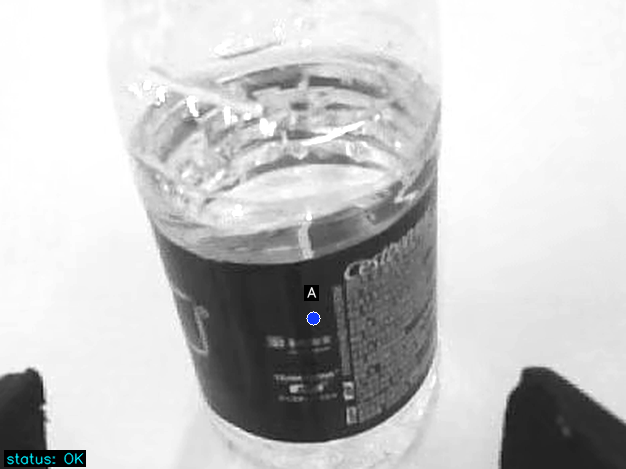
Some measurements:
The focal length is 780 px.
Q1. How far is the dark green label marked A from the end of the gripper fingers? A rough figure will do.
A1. 1 inch

